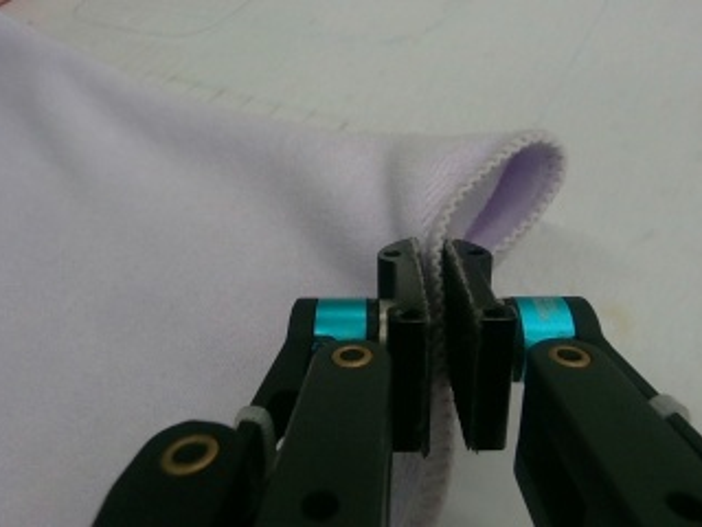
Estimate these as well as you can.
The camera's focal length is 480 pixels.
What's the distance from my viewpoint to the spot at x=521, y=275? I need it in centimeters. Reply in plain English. In camera coordinates, the spot at x=521, y=275 has a depth of 14.2 cm.
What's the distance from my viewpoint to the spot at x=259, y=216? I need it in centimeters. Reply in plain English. In camera coordinates, the spot at x=259, y=216 has a depth of 16.7 cm.
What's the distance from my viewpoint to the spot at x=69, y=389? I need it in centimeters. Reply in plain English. In camera coordinates, the spot at x=69, y=389 has a depth of 14.6 cm.
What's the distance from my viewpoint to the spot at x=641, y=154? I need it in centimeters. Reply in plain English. In camera coordinates, the spot at x=641, y=154 has a depth of 16.3 cm.
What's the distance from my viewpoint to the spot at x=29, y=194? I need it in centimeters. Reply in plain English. In camera coordinates, the spot at x=29, y=194 has a depth of 20.8 cm.
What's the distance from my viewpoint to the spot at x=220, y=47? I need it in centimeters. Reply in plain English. In camera coordinates, the spot at x=220, y=47 has a depth of 27.3 cm.
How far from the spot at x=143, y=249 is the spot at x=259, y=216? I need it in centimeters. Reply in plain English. The straight-line distance between the spot at x=259, y=216 and the spot at x=143, y=249 is 4.5 cm.
